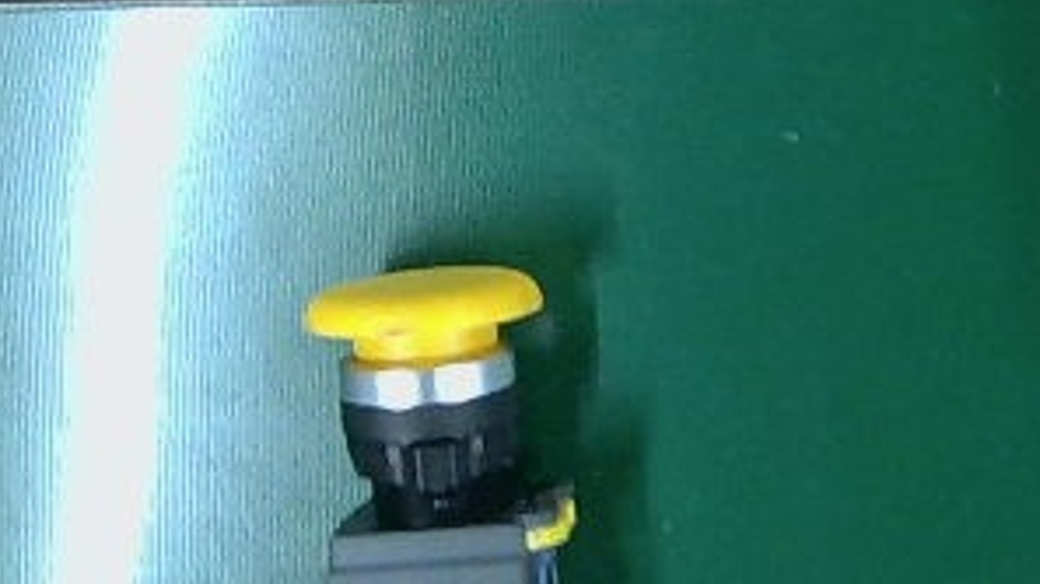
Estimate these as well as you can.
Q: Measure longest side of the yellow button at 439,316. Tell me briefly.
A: Lengthwise, the yellow button at 439,316 comes in at around 37 millimetres.
